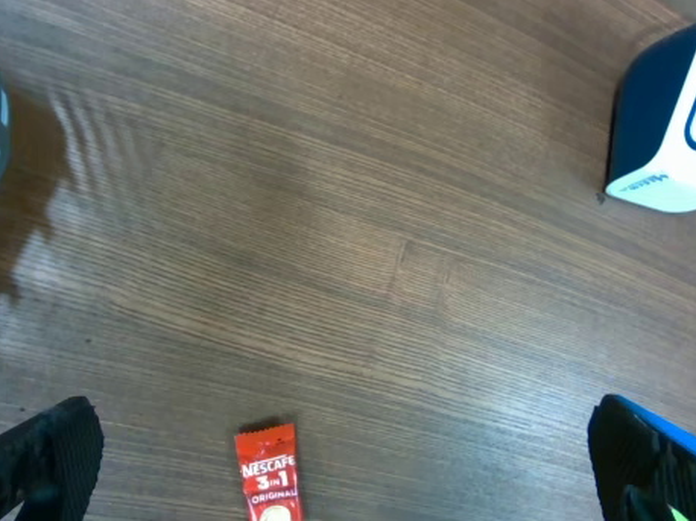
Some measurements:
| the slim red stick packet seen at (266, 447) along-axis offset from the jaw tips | 134 mm. |
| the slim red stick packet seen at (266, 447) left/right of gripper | Left. |
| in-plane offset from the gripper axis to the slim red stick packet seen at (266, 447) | 47 mm to the left, 156 mm down. |
